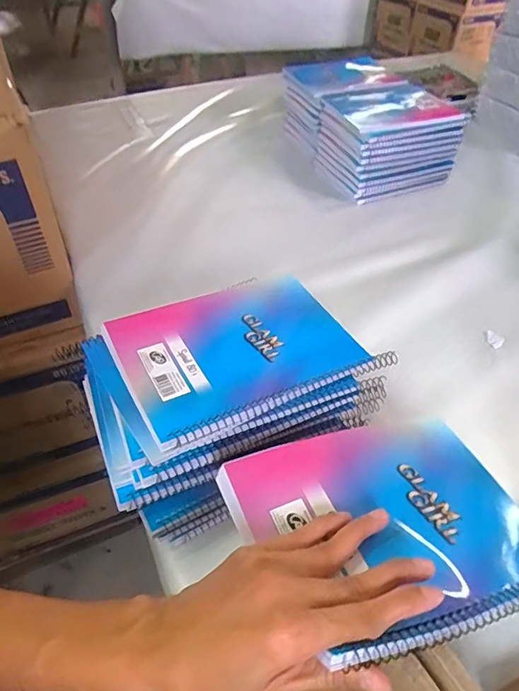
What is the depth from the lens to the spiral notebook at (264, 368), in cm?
43.0
